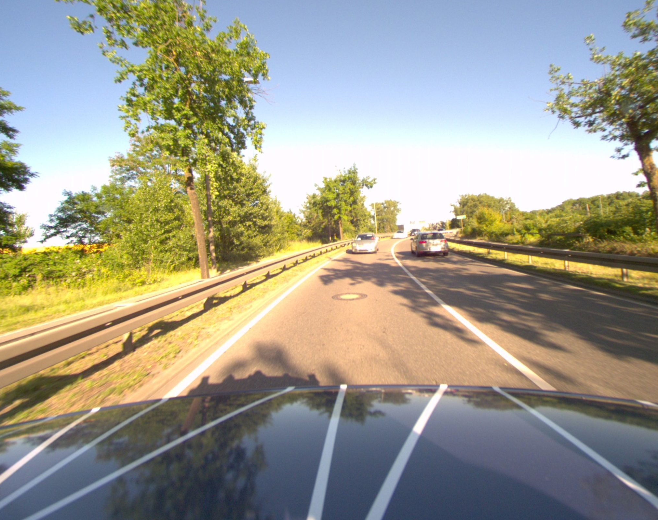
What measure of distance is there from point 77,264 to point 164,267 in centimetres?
328

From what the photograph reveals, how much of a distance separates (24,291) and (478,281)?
51.6 feet

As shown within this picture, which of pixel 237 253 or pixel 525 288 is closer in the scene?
pixel 525 288

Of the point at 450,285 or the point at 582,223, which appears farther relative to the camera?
the point at 582,223

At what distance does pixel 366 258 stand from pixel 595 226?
11.5 m

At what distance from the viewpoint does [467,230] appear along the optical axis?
31687 mm

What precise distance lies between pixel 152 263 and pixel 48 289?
4.57 meters

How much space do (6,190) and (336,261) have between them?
15.0 metres

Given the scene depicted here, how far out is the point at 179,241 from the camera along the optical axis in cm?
1843

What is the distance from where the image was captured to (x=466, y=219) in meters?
34.0

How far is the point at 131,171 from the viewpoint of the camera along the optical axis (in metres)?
29.8

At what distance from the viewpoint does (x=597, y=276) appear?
830 cm

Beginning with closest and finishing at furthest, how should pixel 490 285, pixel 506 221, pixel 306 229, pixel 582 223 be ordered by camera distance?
pixel 490 285 → pixel 582 223 → pixel 506 221 → pixel 306 229

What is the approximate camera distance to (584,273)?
29.4 feet

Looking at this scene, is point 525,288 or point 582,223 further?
point 582,223

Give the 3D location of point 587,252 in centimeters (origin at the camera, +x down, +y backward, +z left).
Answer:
(-36, -1246, -1144)

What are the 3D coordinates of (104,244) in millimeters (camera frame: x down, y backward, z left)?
(-1146, -21429, 15490)

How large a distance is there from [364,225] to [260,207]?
33782 millimetres

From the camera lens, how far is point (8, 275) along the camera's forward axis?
11.4 m

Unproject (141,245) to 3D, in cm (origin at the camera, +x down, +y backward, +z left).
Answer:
(-83, -1647, 997)

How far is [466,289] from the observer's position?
8.29 metres

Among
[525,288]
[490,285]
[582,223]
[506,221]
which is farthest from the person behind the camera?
[506,221]

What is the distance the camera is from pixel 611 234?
41.7 feet
